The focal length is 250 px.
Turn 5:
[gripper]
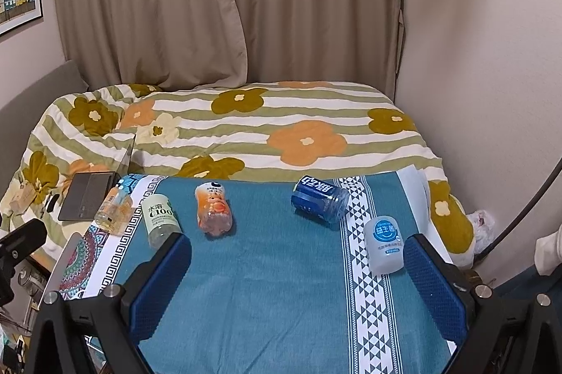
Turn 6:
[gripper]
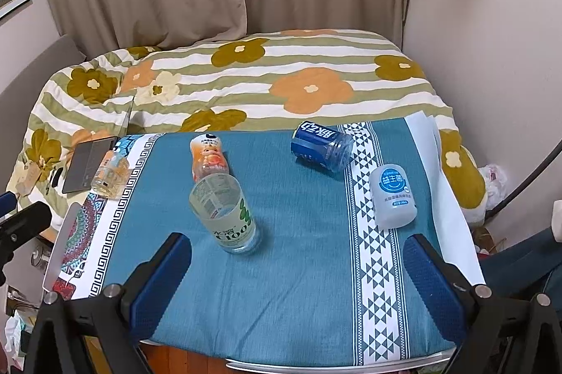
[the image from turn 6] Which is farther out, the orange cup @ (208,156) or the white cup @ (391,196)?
As for the orange cup @ (208,156) and the white cup @ (391,196), the farther away is the orange cup.
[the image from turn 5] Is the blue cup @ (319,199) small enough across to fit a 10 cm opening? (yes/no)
yes
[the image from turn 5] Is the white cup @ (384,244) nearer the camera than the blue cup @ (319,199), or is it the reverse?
When the white cup @ (384,244) and the blue cup @ (319,199) are compared by distance to the camera, the closer is the white cup.
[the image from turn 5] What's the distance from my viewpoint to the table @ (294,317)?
Looking through the camera, the table @ (294,317) is about 31.0 cm away.
